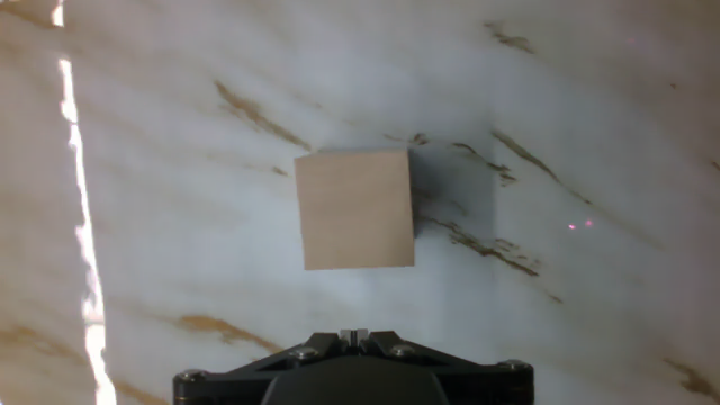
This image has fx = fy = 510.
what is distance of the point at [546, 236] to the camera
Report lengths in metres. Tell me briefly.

The point at [546, 236] sits 0.303 m from the camera.

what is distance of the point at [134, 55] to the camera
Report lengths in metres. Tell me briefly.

The point at [134, 55] sits 0.312 m from the camera.

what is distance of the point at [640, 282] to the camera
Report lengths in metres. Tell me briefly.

The point at [640, 282] sits 0.301 m from the camera.

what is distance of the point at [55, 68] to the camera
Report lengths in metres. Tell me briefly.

The point at [55, 68] sits 0.318 m from the camera.

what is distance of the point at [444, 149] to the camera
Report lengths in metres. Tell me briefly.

The point at [444, 149] sits 0.301 m from the camera.

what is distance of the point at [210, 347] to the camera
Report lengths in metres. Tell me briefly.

The point at [210, 347] sits 0.336 m from the camera.

